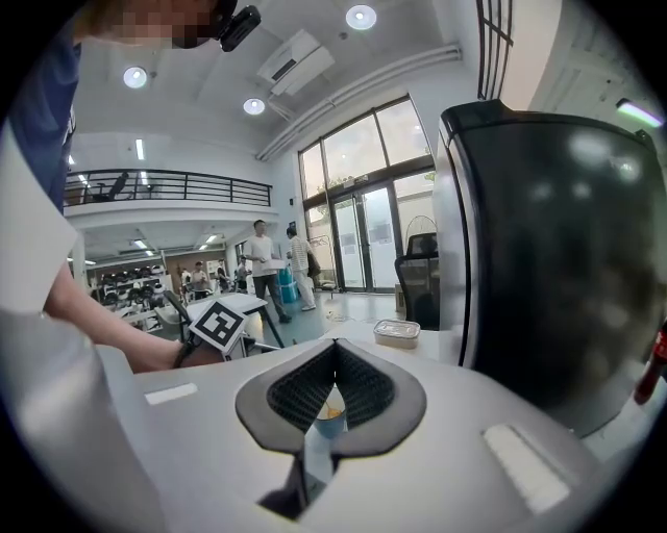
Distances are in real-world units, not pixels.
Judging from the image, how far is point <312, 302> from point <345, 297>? Around 852mm.
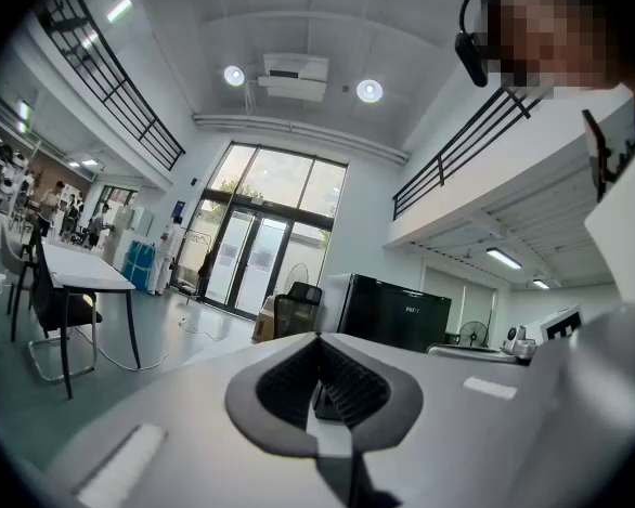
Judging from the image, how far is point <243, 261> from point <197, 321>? Around 1565mm.
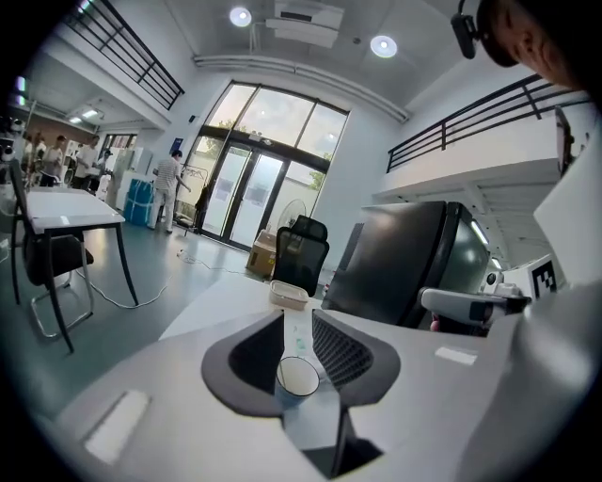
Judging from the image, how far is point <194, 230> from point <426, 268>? Around 3971mm.
